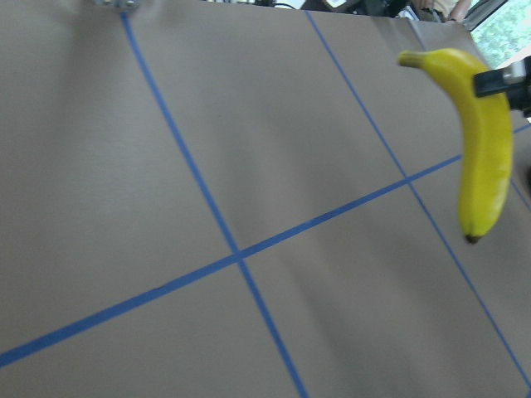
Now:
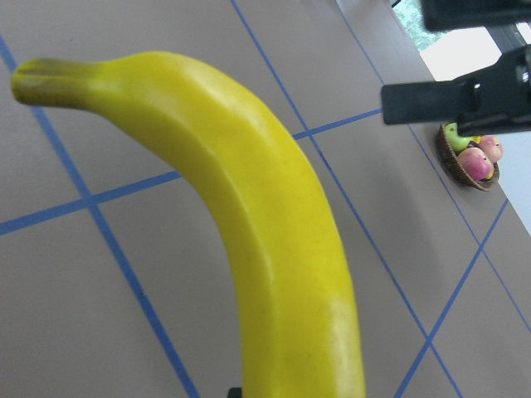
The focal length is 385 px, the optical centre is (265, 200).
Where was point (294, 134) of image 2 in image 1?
[394, 183]
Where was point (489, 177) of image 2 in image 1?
out of view
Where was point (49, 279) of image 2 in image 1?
[218, 323]
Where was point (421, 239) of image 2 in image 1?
[522, 282]
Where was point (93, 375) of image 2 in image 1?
out of view
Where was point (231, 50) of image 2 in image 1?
[336, 107]
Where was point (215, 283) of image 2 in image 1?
[341, 328]
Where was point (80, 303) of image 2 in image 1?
[241, 345]
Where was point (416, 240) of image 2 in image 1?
[518, 283]
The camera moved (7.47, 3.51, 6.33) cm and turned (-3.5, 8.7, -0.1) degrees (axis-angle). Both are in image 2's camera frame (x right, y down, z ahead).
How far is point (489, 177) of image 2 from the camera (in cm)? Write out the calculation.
Match in image 1: out of view, so can't triangulate
Estimated depth ≈ 103.3 cm
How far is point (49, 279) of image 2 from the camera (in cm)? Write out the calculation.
Match in image 1: (218, 323)
Lens distortion: small
Without the rotation = (218, 323) rotated by (3.5, -8.7, 0.1) degrees = (158, 301)
Shift in x = 158 - 49 = 109 px
Pixels from centre = 158 - 265 = -107 px
Depth = (focal length * move right - pixels from centre * move ahead) / shift = (385 * 7.47 - (-107) * 6.33) / 109 = (2875.95 - (-677.31)) / 109 = 3553.26 / 109 = 32.6 cm
